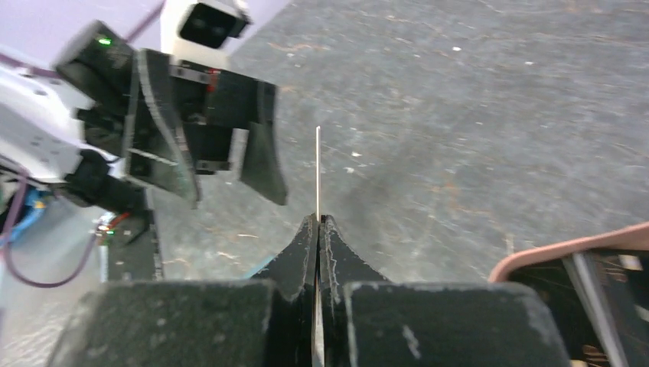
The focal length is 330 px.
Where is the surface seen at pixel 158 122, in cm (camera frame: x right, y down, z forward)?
(-11.7, -4.4, 23.4)

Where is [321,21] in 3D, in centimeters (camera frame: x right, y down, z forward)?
(-0.4, -32.8, 65.9)

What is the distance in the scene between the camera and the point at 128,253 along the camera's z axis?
1.899 ft

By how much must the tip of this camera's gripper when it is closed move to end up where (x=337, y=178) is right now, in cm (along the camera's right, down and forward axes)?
(2.1, -2.5, 29.5)

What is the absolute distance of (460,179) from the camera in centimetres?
36.2

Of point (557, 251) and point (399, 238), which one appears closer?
point (557, 251)

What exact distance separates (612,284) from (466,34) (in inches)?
14.13

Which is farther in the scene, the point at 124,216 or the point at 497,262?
the point at 124,216

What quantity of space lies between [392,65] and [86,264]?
666mm

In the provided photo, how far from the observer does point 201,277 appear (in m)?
0.47

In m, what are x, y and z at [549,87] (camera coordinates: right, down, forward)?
(0.251, -0.108, 0.365)

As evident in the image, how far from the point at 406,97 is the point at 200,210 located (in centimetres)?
37.0

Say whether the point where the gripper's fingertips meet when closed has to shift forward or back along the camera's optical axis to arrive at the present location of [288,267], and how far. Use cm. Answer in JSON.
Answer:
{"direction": "back", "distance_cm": 6.3}

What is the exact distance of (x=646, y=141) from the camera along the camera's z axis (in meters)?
0.30

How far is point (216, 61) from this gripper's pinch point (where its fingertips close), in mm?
214

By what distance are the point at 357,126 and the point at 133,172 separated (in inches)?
11.94

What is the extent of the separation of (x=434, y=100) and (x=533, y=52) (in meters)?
0.12

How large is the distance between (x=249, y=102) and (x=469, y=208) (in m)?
0.24

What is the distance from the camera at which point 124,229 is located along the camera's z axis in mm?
610

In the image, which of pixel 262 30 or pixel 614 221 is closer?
pixel 614 221

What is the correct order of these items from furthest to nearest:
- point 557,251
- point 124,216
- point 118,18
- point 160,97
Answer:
point 118,18, point 124,216, point 557,251, point 160,97

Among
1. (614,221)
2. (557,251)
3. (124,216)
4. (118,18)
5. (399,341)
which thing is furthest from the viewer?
(118,18)

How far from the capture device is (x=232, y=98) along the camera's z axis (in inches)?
11.85

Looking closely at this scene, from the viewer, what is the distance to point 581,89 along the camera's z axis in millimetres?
346

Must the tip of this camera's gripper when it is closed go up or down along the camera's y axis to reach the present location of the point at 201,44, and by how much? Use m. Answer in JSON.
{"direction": "up", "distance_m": 0.137}

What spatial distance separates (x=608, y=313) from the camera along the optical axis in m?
0.23

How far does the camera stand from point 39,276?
0.69 m
